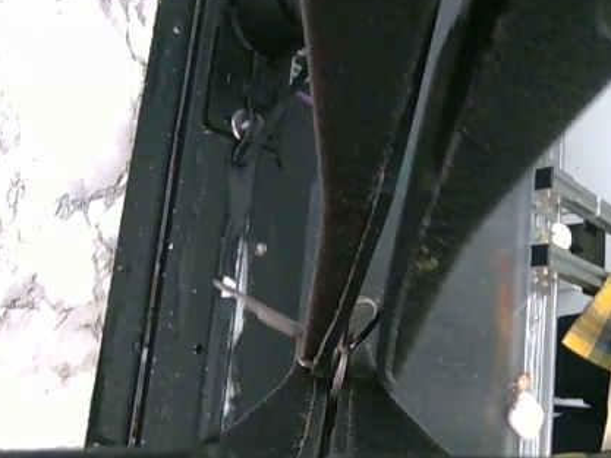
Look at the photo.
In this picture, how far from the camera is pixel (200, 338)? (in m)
0.433 metres.

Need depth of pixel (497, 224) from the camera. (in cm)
71.0 centimetres.

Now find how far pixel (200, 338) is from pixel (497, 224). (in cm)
43.3 centimetres.

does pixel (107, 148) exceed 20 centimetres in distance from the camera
Yes.

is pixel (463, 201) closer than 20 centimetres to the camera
Yes.

